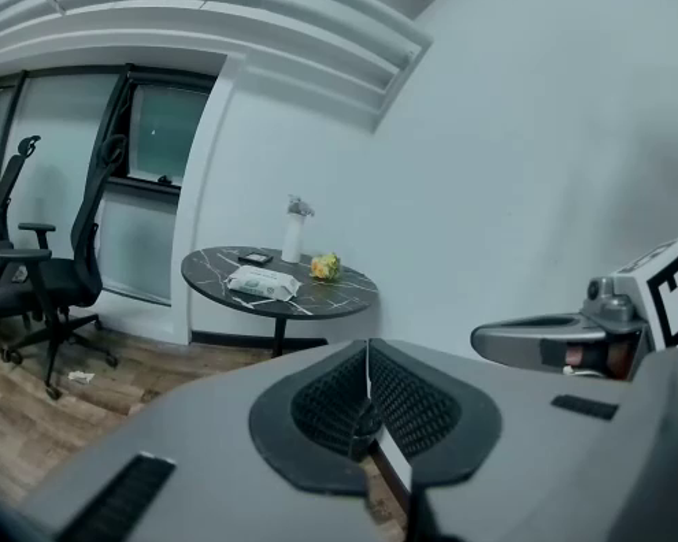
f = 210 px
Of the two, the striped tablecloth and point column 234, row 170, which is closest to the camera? I don't see the striped tablecloth anywhere in the frame.
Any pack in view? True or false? true
